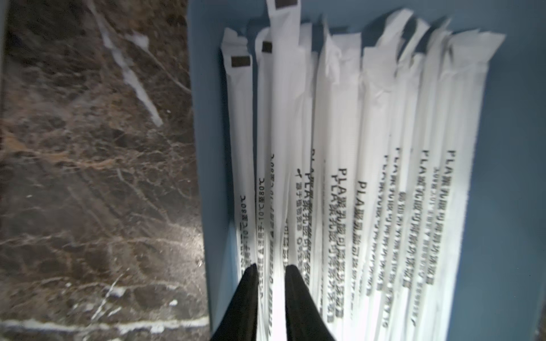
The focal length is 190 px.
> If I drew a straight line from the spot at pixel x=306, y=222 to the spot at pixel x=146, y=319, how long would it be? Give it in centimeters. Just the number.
12.0
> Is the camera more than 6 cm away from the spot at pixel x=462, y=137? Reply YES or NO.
YES
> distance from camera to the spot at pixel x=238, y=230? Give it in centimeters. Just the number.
11.5
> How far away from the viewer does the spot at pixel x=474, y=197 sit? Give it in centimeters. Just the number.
11.0
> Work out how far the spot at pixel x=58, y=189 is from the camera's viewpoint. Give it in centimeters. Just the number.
10.6
